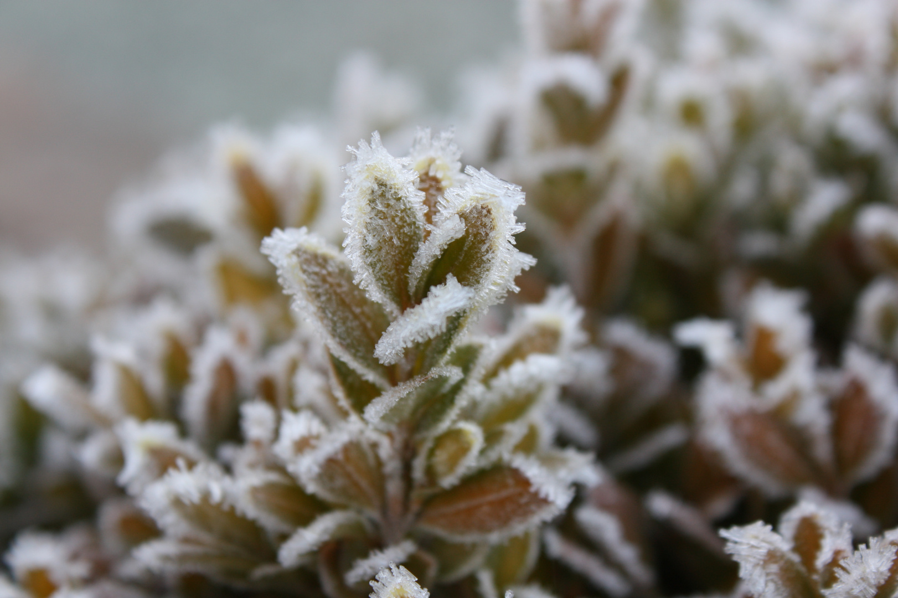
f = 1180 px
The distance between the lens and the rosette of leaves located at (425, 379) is ten centimetres.
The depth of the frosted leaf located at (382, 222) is ten centimetres.
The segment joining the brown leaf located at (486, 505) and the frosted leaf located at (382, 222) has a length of three centimetres.
